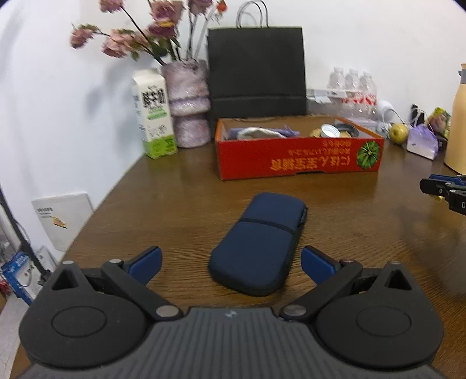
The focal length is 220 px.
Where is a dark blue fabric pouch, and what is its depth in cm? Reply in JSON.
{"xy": [251, 262], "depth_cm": 18.1}
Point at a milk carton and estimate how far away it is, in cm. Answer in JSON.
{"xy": [151, 100], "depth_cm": 46.9}
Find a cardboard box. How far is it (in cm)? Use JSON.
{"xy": [262, 157], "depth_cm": 35.6}
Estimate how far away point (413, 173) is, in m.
0.359
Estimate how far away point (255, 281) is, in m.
0.166
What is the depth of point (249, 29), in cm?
44.1
